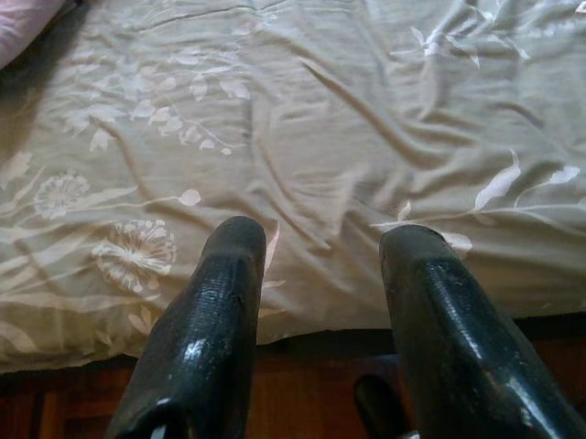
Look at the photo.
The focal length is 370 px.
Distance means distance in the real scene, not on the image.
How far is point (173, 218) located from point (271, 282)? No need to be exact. The distance is about 12 centimeters.
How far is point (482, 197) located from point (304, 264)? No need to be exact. The distance is about 18 centimeters.
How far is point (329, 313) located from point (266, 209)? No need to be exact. The distance is about 12 centimeters.
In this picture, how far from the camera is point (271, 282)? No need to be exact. The depth is 35 centimeters.
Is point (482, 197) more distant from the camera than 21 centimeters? yes
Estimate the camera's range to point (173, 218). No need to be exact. About 37 centimeters from the camera.
